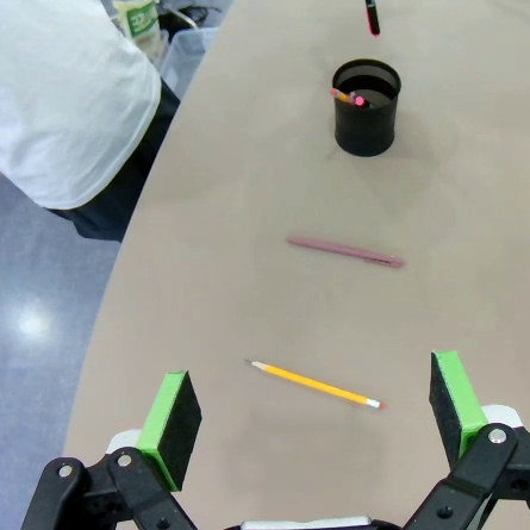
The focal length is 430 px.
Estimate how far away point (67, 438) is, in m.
0.456
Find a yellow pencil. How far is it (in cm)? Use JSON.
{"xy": [266, 368], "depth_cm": 46.8}
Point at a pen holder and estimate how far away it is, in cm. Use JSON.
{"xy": [365, 133], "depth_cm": 51.7}
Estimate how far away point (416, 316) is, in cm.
47.9
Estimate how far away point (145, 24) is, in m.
1.592
